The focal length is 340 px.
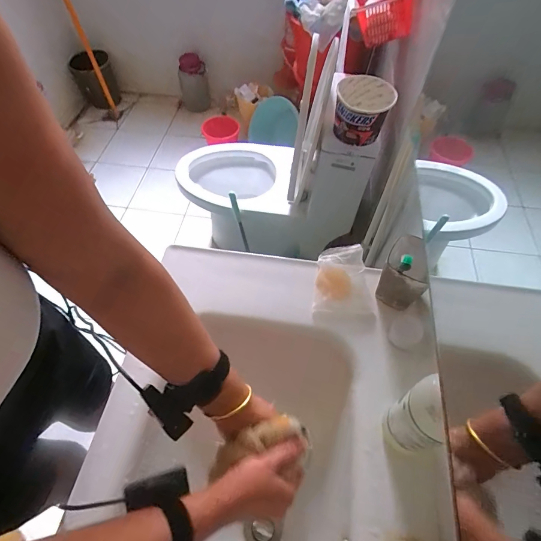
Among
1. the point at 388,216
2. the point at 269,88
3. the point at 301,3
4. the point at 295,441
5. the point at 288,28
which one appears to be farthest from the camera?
the point at 269,88

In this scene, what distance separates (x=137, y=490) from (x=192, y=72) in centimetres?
207.8

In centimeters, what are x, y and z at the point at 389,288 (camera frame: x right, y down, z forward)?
(17.8, 2.6, 50.7)

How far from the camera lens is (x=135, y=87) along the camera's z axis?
207.5 centimetres

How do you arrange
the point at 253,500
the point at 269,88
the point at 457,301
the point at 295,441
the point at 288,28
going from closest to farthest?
the point at 253,500
the point at 295,441
the point at 457,301
the point at 288,28
the point at 269,88

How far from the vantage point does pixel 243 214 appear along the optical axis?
1.22 m

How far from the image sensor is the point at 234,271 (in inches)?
22.82

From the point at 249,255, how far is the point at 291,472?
0.34m

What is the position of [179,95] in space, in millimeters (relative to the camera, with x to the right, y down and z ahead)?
(-550, -1059, 2053)

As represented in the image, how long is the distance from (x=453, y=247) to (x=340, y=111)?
1.14 meters

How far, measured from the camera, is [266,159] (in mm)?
1341

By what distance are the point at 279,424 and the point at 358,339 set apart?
0.544 feet

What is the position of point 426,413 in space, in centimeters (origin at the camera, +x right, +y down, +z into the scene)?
(14.7, 13.5, 32.0)

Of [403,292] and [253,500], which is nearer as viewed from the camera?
[253,500]

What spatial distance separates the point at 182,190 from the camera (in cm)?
124.4

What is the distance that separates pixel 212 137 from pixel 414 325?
60.56 inches

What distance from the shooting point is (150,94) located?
2102 mm

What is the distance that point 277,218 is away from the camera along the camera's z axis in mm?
1208

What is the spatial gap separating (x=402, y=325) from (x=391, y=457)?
18.0cm

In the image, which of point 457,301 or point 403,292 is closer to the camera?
point 403,292

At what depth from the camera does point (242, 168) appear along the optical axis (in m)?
1.38

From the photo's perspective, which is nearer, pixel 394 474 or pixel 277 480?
pixel 277 480

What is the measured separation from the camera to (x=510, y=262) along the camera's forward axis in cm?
173.2
